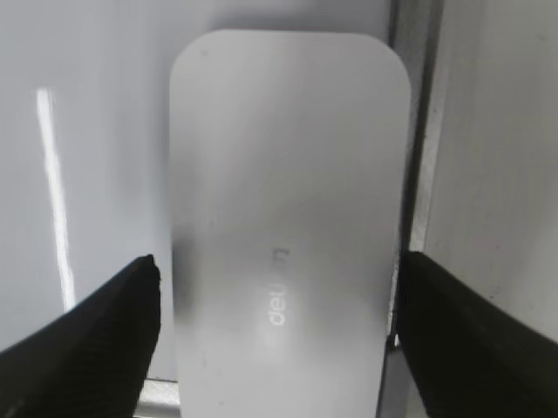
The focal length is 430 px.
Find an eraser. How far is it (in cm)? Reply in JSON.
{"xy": [288, 225], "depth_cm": 12.1}
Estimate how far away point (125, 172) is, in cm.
15.4
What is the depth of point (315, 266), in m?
0.123
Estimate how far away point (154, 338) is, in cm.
11.5
